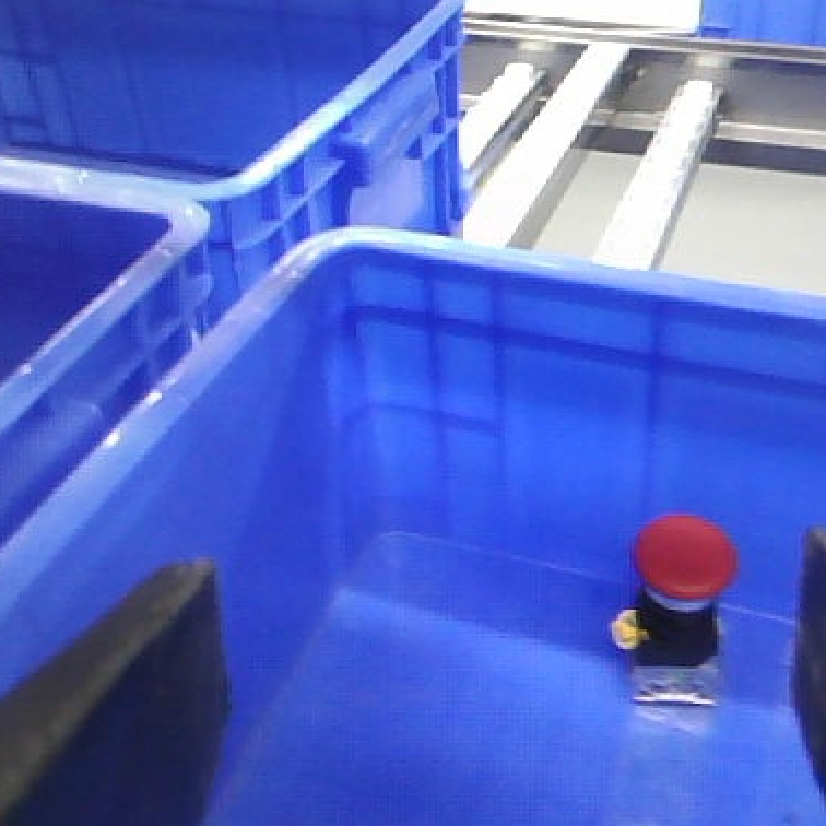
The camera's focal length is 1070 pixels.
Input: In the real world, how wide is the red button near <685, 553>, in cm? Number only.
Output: 3.7
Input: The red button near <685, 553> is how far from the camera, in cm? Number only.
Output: 38.8
